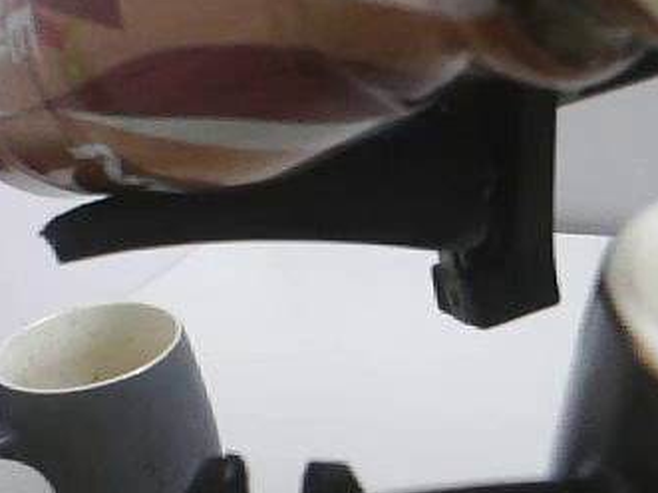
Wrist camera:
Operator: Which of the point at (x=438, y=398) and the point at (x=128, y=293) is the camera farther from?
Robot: the point at (x=128, y=293)
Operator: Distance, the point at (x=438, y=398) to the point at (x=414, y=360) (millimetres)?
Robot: 41 millimeters
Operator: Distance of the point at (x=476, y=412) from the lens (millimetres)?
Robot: 456 millimeters
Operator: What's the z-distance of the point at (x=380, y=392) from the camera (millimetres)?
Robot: 479 millimeters
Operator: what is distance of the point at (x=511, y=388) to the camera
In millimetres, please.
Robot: 471 millimeters
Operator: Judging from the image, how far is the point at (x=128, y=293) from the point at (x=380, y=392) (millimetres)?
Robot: 225 millimeters
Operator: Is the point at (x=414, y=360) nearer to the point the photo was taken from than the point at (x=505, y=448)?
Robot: no
